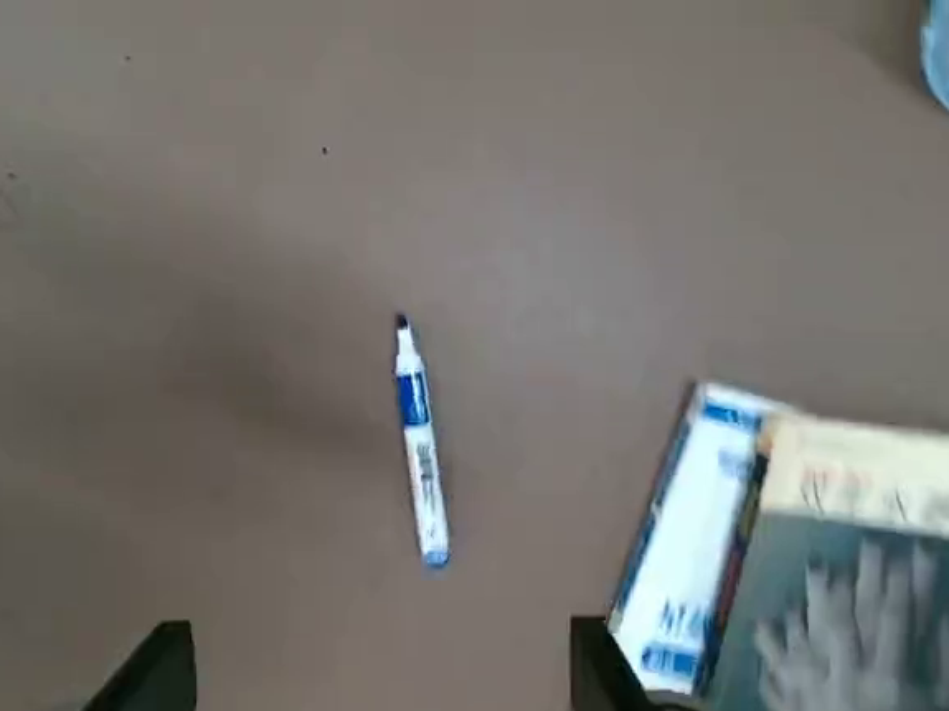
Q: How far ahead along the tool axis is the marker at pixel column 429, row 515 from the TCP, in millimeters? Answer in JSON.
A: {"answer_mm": 182}
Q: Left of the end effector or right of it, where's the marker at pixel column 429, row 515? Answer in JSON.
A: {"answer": "right"}
